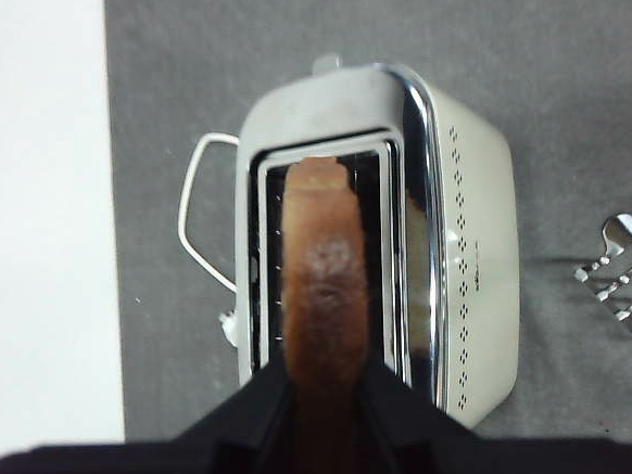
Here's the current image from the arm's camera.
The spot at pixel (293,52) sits 560 millimetres from the camera.
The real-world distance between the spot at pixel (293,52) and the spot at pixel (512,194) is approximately 302 millimetres.
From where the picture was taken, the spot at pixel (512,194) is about 390 millimetres away.
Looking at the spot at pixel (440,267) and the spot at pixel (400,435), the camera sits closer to the spot at pixel (400,435).
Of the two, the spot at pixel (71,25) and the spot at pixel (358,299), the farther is the spot at pixel (71,25).
